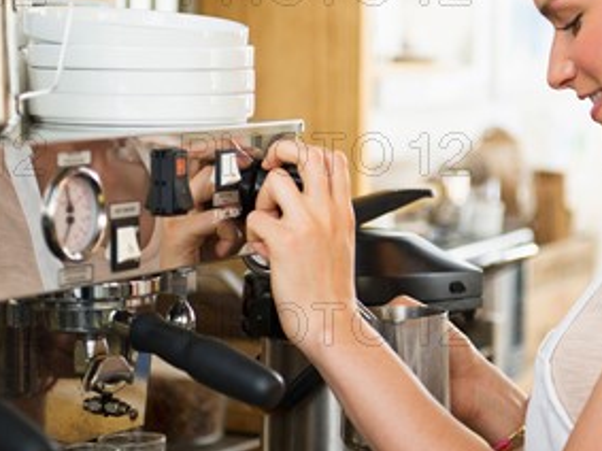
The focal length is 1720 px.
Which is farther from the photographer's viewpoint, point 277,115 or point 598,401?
point 277,115

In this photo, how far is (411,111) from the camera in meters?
4.33

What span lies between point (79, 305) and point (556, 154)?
4.06 meters

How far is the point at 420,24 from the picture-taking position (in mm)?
4630

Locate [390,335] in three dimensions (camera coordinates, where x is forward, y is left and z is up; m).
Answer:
(1.50, -0.08, -0.10)

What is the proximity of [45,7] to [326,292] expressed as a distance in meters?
0.32

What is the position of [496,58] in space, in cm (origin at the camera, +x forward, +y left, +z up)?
(494, -56, 48)

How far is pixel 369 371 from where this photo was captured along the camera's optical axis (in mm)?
1255

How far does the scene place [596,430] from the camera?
117 centimetres

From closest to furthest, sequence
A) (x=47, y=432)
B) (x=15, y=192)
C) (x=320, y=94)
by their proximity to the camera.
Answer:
(x=15, y=192)
(x=47, y=432)
(x=320, y=94)

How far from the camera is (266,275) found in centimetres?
148

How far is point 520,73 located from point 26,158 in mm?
4084

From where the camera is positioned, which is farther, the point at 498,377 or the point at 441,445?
the point at 498,377

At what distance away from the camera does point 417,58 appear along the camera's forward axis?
14.5ft

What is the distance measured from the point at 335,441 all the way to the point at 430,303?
0.15 m

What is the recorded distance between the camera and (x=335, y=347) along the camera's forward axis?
1.26 meters

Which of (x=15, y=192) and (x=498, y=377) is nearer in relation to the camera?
(x=15, y=192)

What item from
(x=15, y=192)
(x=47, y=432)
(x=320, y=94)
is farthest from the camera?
(x=320, y=94)

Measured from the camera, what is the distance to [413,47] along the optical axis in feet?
15.0

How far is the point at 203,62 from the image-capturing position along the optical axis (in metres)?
1.31

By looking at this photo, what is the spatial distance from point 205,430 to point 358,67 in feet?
1.61

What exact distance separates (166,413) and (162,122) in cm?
68

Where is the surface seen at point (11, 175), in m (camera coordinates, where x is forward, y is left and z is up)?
(1.11, 0.18, 0.03)
